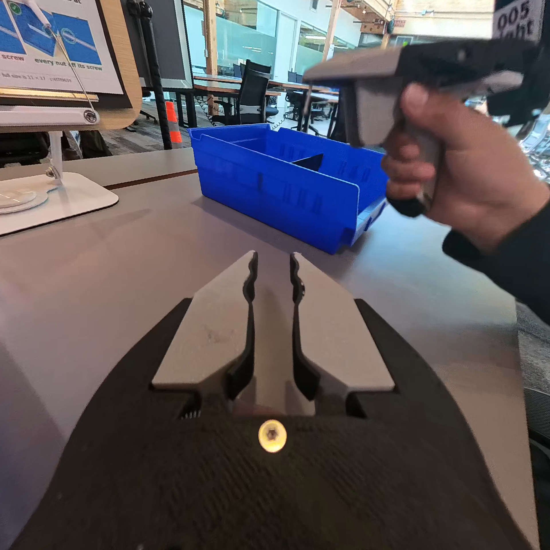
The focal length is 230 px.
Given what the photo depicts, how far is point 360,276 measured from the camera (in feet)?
0.973

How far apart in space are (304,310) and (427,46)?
0.190m

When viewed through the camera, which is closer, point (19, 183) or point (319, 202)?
point (319, 202)

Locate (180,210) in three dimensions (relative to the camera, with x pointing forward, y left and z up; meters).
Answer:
(0.370, 0.151, 0.104)

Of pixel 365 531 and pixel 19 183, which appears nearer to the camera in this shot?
pixel 365 531

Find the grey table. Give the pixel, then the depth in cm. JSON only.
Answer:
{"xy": [134, 253], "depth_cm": 27.6}

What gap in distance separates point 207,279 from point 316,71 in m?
0.207

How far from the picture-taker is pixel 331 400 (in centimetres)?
6.0

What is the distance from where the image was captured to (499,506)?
4.4 centimetres

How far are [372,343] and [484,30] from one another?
8.402m

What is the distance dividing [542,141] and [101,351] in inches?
284.20

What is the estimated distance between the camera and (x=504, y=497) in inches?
5.64

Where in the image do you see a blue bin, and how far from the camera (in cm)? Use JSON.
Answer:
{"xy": [282, 193], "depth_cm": 31.2}

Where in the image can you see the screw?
(309, 94)

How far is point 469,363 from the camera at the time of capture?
0.216 meters

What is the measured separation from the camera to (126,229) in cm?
30.9

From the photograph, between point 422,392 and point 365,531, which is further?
point 422,392

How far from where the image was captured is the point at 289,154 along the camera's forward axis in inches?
19.15

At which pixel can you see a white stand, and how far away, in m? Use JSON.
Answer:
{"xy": [59, 202], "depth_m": 0.332}

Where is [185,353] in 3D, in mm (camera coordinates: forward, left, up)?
(72, 28, -24)

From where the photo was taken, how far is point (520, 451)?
0.539 feet
